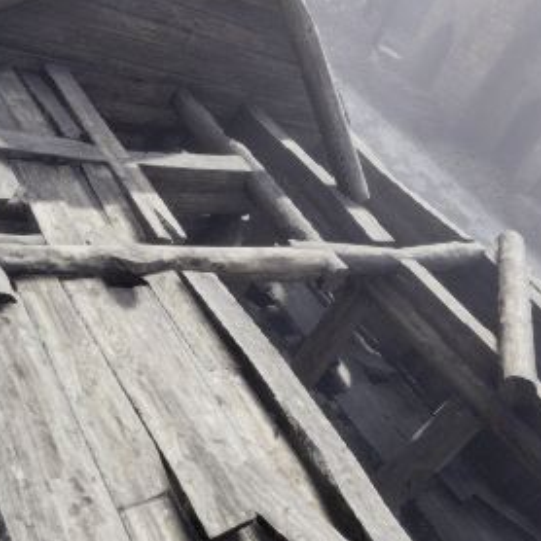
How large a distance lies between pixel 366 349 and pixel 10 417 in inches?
375

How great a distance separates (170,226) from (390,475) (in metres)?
5.24

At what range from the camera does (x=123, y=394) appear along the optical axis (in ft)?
15.6

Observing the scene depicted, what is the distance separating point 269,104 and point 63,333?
8050 millimetres

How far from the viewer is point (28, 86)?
8.36 m

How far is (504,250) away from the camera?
1077 centimetres

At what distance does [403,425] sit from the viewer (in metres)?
11.2

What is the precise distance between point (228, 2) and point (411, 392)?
782cm

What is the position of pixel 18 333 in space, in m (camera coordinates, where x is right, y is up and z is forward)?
(-1.95, -0.49, 4.79)

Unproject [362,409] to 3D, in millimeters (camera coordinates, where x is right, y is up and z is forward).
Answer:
(1620, -2441, 11058)

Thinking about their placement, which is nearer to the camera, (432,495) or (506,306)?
(506,306)

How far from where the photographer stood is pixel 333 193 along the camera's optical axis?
997 centimetres

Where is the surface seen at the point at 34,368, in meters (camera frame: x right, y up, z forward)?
(-1.76, -0.72, 4.59)

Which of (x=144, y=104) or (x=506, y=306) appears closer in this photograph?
(x=506, y=306)

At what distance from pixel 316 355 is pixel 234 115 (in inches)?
187

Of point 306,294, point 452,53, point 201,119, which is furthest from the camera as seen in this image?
point 452,53

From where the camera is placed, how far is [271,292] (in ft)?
42.3

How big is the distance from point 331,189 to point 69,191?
14.9 ft

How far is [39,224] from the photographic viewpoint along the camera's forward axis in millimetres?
6134

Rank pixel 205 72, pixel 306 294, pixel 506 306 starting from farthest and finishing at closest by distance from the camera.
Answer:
pixel 306 294
pixel 205 72
pixel 506 306

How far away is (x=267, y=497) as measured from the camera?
4603mm

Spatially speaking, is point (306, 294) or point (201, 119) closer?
point (201, 119)

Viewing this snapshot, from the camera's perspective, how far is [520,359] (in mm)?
7652
